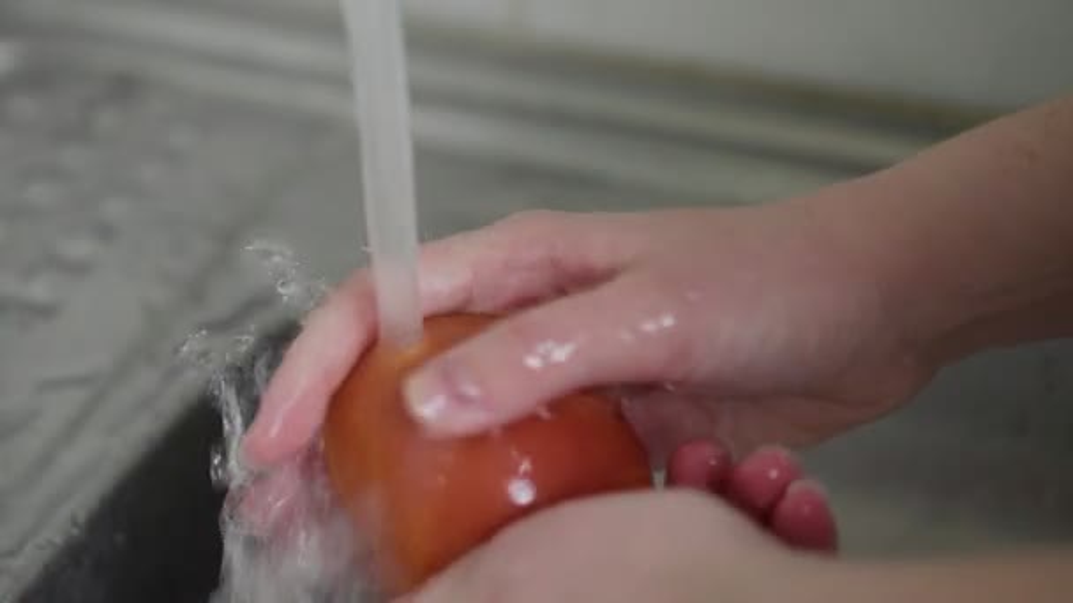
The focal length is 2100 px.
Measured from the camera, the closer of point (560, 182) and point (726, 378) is point (726, 378).
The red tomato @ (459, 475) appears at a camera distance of 45.7 centimeters.
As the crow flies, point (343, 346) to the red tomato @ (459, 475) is 5.4 centimeters.
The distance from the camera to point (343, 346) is 49.4 centimeters.
